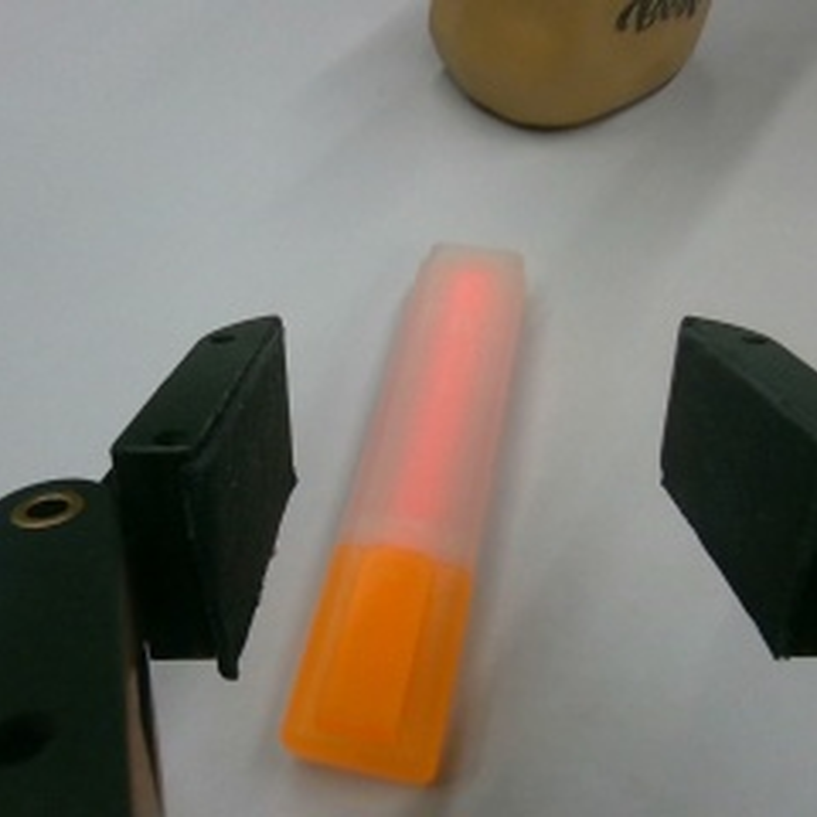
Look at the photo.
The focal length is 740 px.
What's the grasp width for the highlighter?
-> 2.5 cm.
